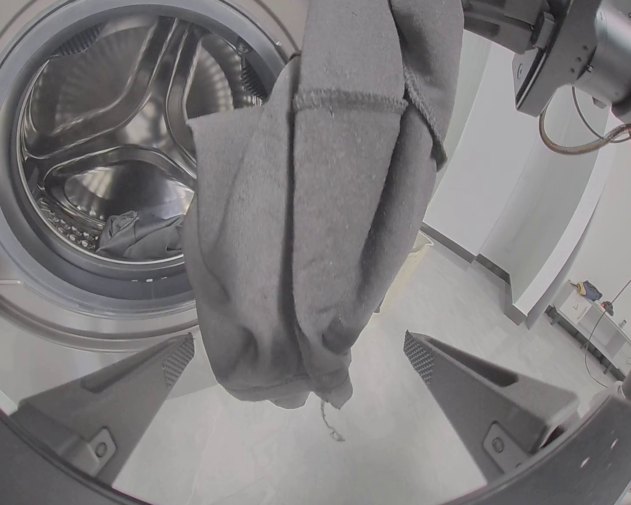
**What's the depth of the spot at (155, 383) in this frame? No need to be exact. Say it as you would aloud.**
sixty-six millimetres

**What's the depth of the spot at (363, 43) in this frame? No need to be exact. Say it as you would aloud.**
sixty-two millimetres

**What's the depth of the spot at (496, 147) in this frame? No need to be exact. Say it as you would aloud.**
one thousand six hundred seventy-nine millimetres

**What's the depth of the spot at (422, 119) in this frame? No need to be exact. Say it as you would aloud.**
seventy-seven millimetres

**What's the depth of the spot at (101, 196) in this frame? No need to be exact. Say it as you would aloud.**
three hundred forty-one millimetres

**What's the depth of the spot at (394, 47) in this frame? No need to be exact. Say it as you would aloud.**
sixty-four millimetres

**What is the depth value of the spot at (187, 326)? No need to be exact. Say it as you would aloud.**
two hundred eighty-nine millimetres

